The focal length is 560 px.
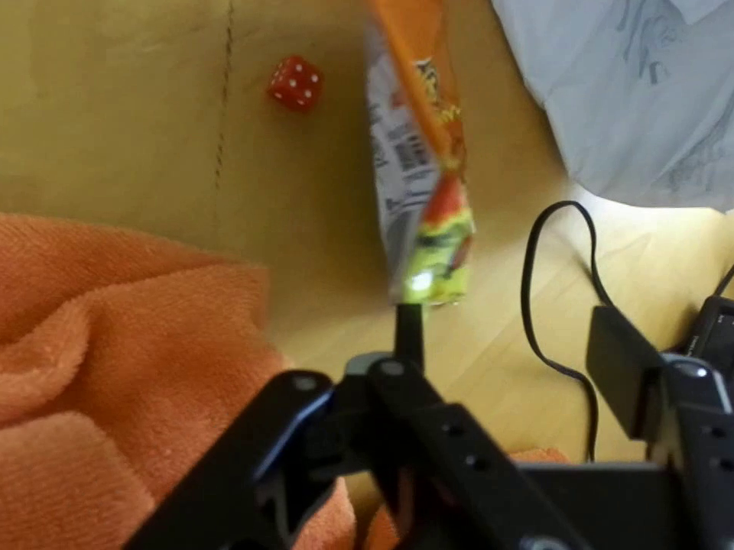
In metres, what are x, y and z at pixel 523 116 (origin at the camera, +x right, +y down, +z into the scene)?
(0.087, -0.088, 0.307)

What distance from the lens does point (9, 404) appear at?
146 millimetres

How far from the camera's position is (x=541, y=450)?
1.072ft

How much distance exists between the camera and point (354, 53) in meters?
0.24

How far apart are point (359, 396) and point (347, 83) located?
16.5 centimetres

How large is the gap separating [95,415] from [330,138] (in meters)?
0.14

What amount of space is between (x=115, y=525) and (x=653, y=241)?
375 mm

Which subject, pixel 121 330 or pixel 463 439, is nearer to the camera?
pixel 463 439

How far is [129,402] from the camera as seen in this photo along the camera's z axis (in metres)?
0.17

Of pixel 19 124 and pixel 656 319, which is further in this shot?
pixel 656 319

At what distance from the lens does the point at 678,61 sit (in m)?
0.36

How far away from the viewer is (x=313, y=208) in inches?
9.39

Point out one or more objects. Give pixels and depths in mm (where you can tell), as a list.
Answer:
- wrapper (415, 153)
- red die (297, 82): 220 mm

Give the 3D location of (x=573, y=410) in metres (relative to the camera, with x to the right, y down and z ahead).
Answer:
(0.131, 0.086, 0.347)

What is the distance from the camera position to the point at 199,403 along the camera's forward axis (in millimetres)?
173

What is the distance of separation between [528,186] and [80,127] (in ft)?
0.73

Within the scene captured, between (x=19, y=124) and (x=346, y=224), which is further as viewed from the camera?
(x=346, y=224)

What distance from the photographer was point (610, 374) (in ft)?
0.48
